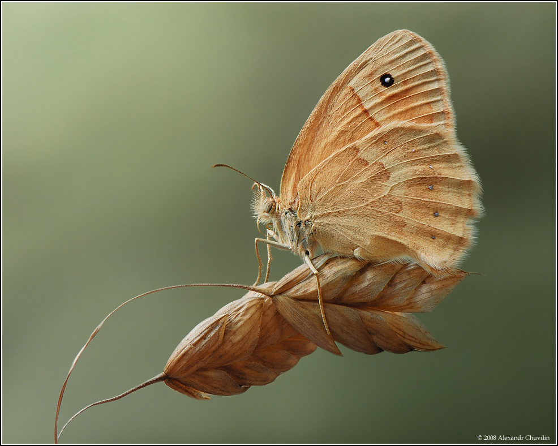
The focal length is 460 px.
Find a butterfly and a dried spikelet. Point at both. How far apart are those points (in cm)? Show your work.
Butterfly: at (380, 168), depth ≈ 3.6 cm
Dried spikelet: at (297, 325), depth ≈ 2.9 cm
Difference across the image ≈ 1.3 cm
Depth difference = 3.6 − 2.9 = 0.7 cm
Distance = √(difference across the image² + depth difference²) = √(1.3² + 0.7²) = 1.5 cm
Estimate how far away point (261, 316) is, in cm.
3.0
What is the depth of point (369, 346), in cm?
3.0
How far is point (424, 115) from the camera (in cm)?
3.6
